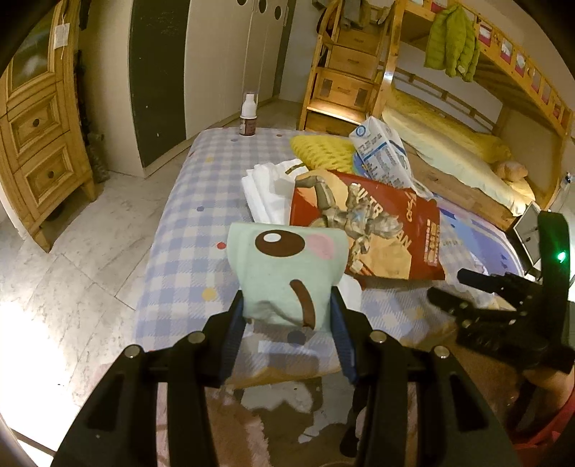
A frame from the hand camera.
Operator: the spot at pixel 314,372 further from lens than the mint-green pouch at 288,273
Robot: yep
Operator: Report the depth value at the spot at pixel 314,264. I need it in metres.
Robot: 0.118
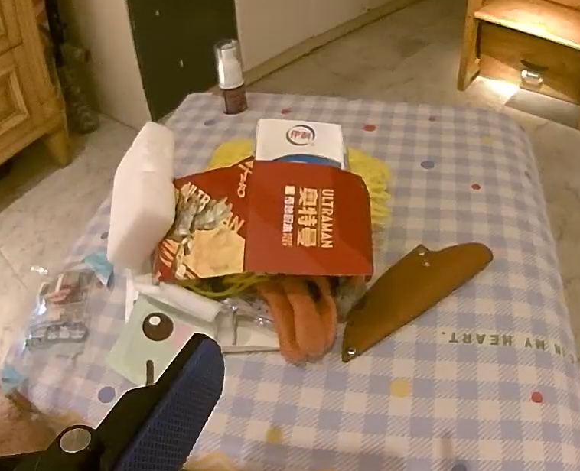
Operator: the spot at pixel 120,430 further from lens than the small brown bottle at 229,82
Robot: nope
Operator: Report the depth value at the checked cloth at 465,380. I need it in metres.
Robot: 0.302
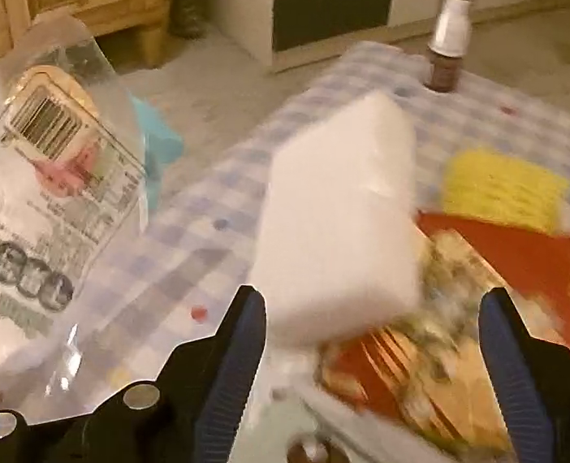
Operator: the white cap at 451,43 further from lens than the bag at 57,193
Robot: yep
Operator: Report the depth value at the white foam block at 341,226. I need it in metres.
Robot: 0.181
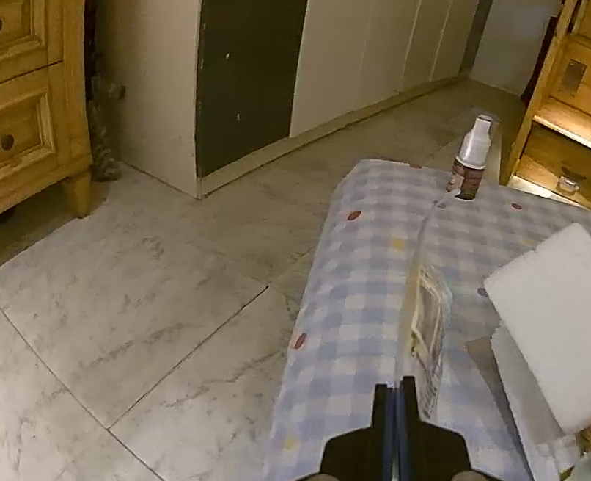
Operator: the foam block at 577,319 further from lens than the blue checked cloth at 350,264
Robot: nope
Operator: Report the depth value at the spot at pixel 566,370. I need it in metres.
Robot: 0.188
